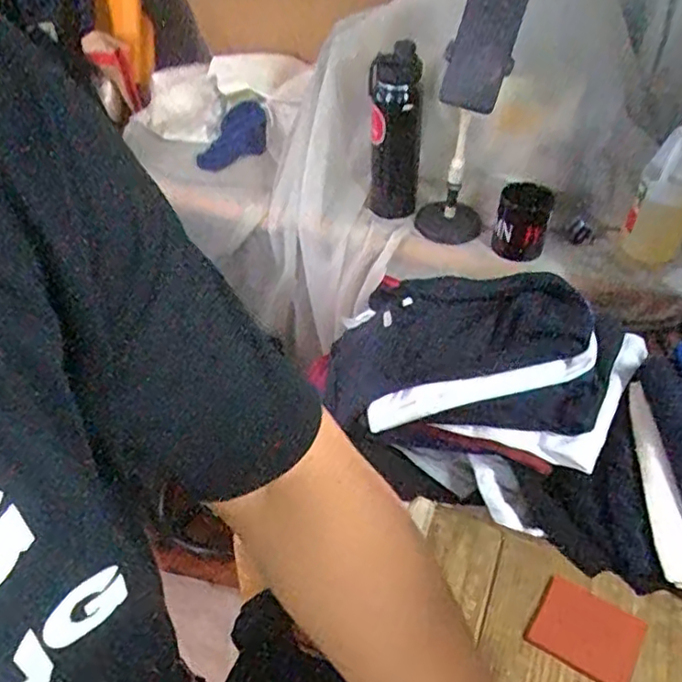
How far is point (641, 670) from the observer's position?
0.576 meters

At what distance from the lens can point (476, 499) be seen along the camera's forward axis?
2.627 feet

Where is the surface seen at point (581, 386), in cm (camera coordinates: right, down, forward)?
(24.6, 4.6, 65.0)

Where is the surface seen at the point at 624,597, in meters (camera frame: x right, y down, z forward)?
(0.282, 0.255, 0.632)

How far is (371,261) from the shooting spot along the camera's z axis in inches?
44.28

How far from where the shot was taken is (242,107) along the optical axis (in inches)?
50.78

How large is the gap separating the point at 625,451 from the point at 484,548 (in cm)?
18.1

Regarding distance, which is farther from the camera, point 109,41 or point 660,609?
point 109,41

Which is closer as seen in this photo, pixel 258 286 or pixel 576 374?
pixel 576 374

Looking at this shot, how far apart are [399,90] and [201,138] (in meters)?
0.502

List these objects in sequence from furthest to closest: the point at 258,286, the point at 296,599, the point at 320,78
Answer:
the point at 258,286
the point at 320,78
the point at 296,599

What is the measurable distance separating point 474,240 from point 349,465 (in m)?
0.738

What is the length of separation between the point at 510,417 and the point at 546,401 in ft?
0.147

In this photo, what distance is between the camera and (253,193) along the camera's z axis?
119.3cm

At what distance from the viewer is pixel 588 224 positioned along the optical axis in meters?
1.084

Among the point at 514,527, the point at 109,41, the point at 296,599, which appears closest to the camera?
the point at 296,599

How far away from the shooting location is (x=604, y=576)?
2.153 feet

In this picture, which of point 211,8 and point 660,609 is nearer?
point 660,609

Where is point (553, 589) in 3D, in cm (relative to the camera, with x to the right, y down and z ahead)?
(21.5, 25.3, 64.5)

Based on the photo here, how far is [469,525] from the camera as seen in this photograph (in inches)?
28.07

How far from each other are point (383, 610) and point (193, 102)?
3.983ft

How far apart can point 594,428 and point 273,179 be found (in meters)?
0.738

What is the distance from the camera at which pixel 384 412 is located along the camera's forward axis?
0.791 m
